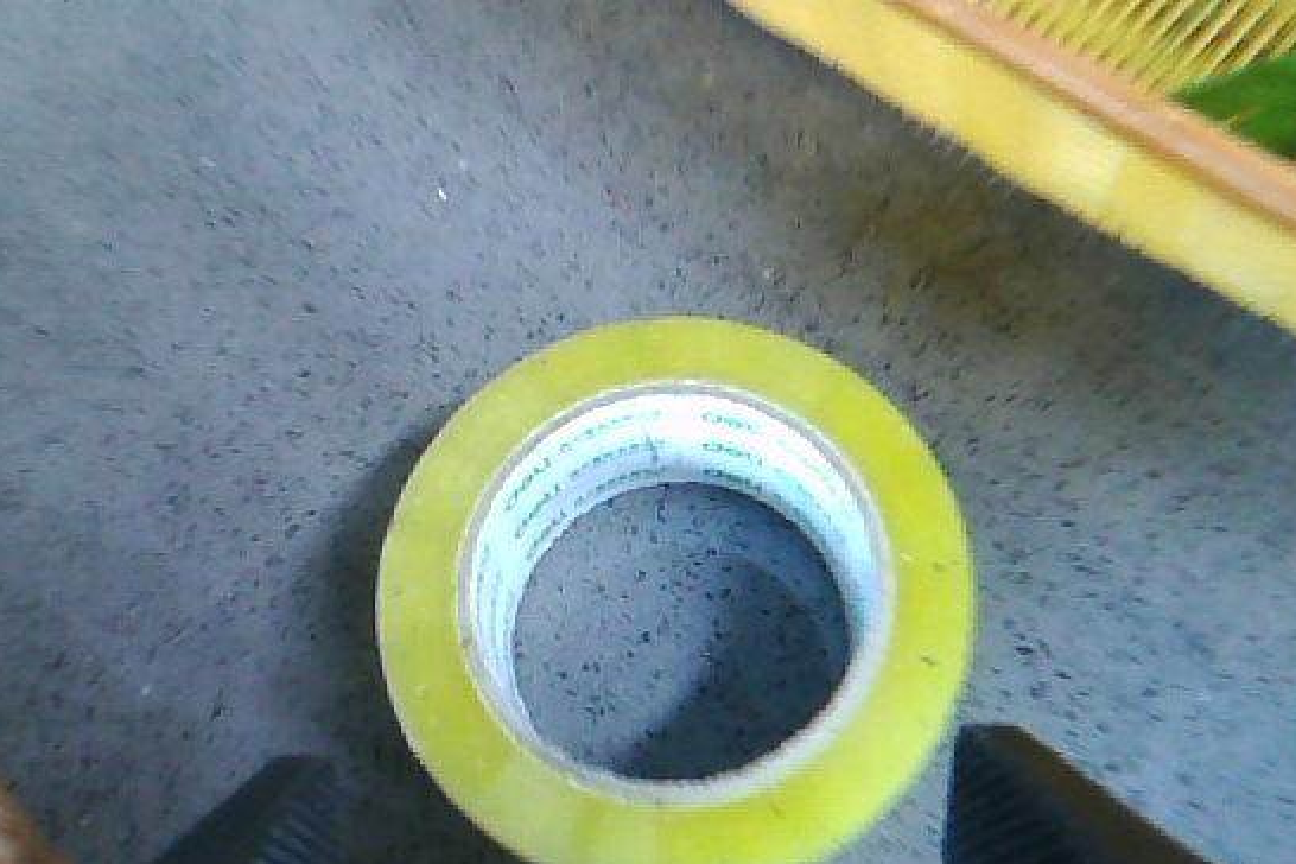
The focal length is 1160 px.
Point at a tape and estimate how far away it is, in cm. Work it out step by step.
Pixel: (637, 404)
Edges: (468, 814), (882, 400)
Size in pixels = sqrt((882 - 468)^2 + (814 - 400)^2) = 585 px
Actual size: about 11.2 cm
Depth = focal length * actual size / size in pixels = 1160 * 11.2 / 585 = 22.2 cm
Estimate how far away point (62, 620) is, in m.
0.272
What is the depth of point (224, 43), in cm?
33.3
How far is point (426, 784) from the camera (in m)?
0.255
